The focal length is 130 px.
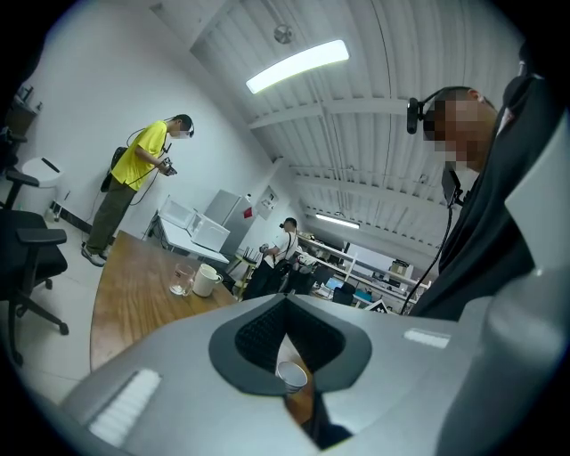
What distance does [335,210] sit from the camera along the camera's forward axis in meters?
3.701

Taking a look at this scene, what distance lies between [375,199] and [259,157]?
2.501 m

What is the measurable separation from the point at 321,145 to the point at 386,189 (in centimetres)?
139.9

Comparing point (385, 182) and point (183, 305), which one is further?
point (385, 182)

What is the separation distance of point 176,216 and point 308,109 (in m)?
2.036

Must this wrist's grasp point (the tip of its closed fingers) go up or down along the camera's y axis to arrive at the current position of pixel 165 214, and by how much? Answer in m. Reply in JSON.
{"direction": "up", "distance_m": 0.189}

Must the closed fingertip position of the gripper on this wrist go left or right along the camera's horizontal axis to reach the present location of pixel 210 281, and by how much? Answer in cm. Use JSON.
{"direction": "left", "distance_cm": 31.2}

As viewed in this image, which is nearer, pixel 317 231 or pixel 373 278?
pixel 373 278

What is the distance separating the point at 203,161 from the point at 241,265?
6.371 ft

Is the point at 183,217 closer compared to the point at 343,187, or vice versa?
the point at 183,217

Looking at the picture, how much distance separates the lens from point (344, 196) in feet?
9.520

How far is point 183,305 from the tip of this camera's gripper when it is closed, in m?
0.486

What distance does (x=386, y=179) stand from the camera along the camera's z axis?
1806 millimetres

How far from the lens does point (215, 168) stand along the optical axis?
72.20 inches

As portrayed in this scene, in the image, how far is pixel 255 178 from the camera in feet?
8.152

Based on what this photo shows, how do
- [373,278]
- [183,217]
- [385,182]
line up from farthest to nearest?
[373,278] > [385,182] > [183,217]

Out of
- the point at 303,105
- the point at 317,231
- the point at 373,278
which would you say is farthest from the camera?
the point at 317,231

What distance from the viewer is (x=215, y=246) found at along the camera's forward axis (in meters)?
1.209

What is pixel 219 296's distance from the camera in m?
0.575

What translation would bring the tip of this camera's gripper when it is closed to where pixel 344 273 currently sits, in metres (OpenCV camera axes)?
(1.477, 1.086, 2.887)

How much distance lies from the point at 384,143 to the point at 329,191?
176.5 centimetres

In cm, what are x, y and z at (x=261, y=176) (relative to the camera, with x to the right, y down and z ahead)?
(-44.9, -103.4, 260.0)

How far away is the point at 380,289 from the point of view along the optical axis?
103.18 inches

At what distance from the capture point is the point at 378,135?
131.3cm

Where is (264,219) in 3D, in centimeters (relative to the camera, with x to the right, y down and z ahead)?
(-40.7, -16.5, 277.2)

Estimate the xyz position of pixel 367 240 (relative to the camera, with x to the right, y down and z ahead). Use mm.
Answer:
(2416, 365, 3462)

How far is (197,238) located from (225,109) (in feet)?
6.719
